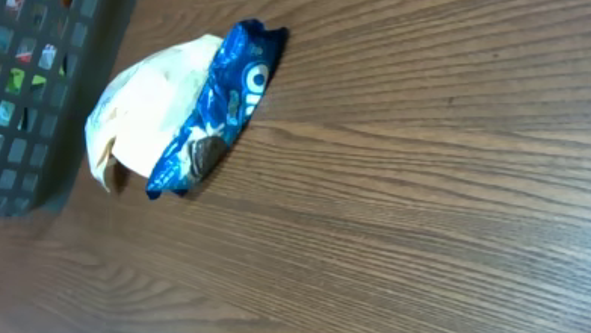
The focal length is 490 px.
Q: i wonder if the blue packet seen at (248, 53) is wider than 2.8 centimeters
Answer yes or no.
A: yes
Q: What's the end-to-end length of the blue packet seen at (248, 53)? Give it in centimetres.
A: Around 16.7 centimeters long.
